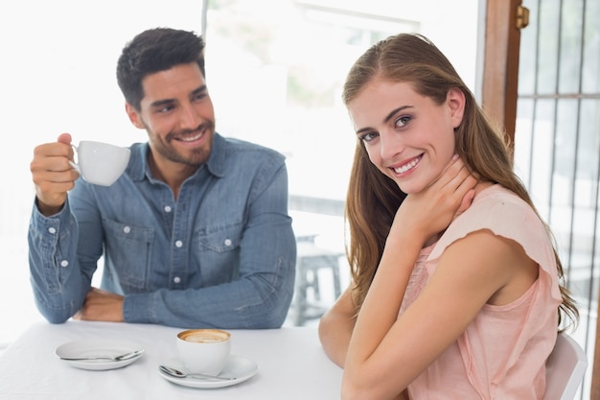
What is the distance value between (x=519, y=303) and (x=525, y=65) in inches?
74.9

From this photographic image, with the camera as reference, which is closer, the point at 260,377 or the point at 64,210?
the point at 260,377

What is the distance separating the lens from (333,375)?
127 cm

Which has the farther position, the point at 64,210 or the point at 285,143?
the point at 285,143

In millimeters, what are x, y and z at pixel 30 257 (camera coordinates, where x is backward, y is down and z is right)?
(-1724, 147, -688)

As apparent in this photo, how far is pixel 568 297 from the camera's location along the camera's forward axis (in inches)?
49.9

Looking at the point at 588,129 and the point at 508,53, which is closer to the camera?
the point at 508,53

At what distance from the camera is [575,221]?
3.15 metres

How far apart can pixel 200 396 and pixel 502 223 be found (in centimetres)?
57

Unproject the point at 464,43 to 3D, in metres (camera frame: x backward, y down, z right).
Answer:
(-3.14, -0.73, 0.76)

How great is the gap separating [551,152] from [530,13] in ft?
1.99

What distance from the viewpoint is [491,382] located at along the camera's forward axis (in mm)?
1099

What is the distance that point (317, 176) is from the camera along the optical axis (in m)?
3.21

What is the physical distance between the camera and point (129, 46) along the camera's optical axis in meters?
1.95

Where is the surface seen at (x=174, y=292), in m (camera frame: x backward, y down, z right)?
(-1.66, 0.23, -0.31)

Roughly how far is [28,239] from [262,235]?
0.60m

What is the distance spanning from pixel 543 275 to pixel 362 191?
464 mm

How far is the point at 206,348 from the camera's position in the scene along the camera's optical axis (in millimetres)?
1175

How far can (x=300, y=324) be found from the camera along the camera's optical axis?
10.7ft

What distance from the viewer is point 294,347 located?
1.43m

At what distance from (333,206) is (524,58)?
1.10 metres

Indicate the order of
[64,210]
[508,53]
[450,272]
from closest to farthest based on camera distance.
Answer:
[450,272] < [64,210] < [508,53]

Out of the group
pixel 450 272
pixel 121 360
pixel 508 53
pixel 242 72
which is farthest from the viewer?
pixel 242 72
